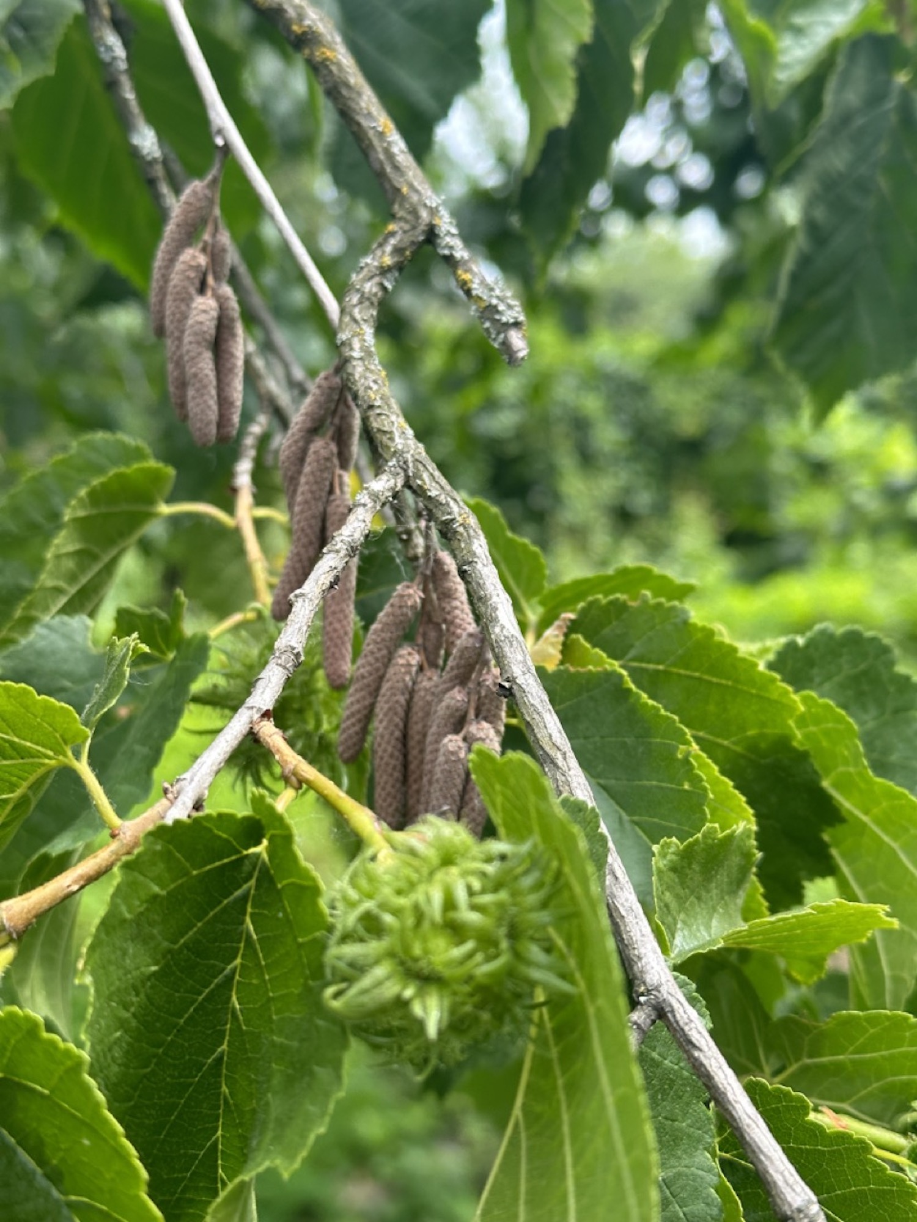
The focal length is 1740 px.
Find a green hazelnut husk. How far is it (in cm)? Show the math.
Location: (441, 942)
Edges: (358, 1035), (532, 844)
Size in pixels = √((532 − 358)² + (1035 − 844)²) = 258 px
Physical size ≈ 3.7 cm
Distance = focal length × physical size ÷ size in pixels = 1740 × 3.7 ÷ 258 = 25.0 cm
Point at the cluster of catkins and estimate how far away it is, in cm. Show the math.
Location: (320, 509)
Edges: (318, 375), (332, 685)
Size in pixels = √((332 − 318)² + (685 − 375)²) = 310 px
Physical size ≈ 5.8 cm
Distance = focal length × physical size ÷ size in pixels = 1740 × 5.8 ÷ 310 = 32.6 cm
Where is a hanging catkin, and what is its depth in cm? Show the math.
Location: (338, 597)
Edges: (336, 685), (341, 470)
Size in pixels = √((341 − 336)² + (685 − 470)²) = 215 px
Physical size ≈ 4.0 cm
Distance = focal length × physical size ÷ size in pixels = 1740 × 4.0 ÷ 215 = 32.4 cm
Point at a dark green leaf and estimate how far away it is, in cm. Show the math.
Location: (725, 724)
Edges: (620, 597), (830, 869)
Size in pixels = √((830 − 620)² + (869 − 597)²) = 344 px
Physical size ≈ 7.2 cm
Distance = focal length × physical size ÷ size in pixels = 1740 × 7.2 ÷ 344 = 36.4 cm
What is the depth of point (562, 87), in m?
0.429
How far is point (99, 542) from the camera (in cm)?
41.7
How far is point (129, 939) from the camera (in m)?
0.281
